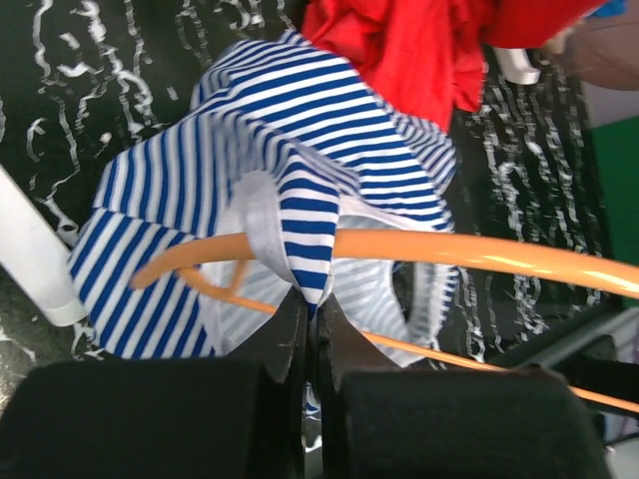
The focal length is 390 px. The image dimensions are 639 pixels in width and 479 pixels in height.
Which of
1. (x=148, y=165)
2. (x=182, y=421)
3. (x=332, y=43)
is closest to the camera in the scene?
(x=182, y=421)

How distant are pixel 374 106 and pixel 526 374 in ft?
0.850

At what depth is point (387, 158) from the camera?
0.273m

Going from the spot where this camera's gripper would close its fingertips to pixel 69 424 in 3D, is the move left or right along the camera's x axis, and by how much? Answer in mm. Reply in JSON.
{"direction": "left", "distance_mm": 18}

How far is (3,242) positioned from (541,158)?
587 millimetres

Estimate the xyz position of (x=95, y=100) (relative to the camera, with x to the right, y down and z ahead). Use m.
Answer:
(-0.153, -0.097, 0.261)

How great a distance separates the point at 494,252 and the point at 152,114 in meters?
0.254

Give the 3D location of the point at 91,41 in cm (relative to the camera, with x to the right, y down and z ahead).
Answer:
(-15.8, -13.9, 26.4)

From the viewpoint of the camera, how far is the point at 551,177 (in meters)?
0.538

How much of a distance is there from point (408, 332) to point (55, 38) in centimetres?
34.0

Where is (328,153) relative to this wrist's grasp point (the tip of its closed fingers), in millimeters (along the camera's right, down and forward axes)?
(7, -78, 106)

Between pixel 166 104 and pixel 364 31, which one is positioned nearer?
pixel 166 104

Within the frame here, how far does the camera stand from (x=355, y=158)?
0.264 m

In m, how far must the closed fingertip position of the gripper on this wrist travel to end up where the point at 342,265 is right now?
0.139

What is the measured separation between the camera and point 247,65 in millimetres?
249

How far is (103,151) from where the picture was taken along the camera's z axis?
0.259m

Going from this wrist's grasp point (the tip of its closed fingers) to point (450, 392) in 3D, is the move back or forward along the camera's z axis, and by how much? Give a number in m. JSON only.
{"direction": "back", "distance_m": 0.113}

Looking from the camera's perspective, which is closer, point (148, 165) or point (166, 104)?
point (148, 165)

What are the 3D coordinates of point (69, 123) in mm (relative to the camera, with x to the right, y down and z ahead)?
(-164, -78, 251)

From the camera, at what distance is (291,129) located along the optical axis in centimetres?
24.5

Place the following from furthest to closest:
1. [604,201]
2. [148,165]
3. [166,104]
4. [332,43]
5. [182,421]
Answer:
1. [604,201]
2. [332,43]
3. [166,104]
4. [148,165]
5. [182,421]

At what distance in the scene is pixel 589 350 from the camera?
518mm

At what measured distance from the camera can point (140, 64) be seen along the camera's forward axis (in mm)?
279

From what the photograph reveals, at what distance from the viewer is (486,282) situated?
0.438m

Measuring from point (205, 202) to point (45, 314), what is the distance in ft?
0.355

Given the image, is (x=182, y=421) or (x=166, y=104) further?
(x=166, y=104)

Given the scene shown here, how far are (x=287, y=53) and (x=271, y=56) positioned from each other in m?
0.011
